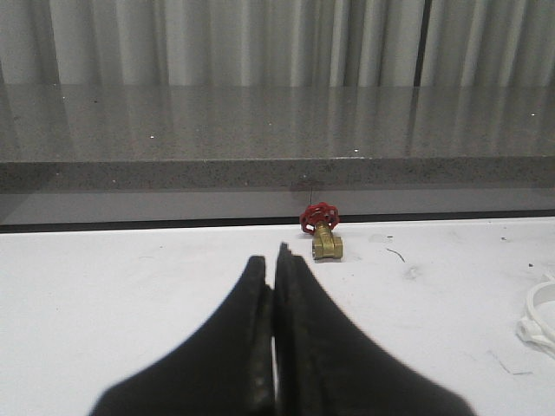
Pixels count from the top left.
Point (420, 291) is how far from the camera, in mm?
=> The z-distance from the camera to point (420, 291) is 445 millimeters.
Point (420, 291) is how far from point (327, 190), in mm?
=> From point (327, 190) to point (420, 291) it is 187 millimeters.
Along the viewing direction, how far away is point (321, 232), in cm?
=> Relative to the camera, point (321, 232) sits at a depth of 51.4 centimeters.
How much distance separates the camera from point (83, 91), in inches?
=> The estimated depth of point (83, 91) from the camera is 40.1 inches.
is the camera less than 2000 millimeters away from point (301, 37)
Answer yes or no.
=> Yes
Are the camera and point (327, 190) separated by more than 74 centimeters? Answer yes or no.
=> No
